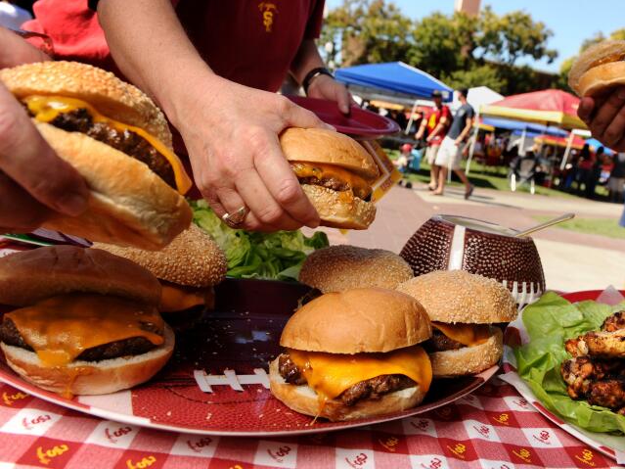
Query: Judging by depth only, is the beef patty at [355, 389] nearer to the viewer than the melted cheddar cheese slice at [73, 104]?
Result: nope
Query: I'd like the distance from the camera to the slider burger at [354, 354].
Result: Somewhere near 0.499 m.
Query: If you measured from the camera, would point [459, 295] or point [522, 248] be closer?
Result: Point [459, 295] is the nearer one.
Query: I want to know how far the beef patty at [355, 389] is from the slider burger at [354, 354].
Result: The distance is about 0.033 m.
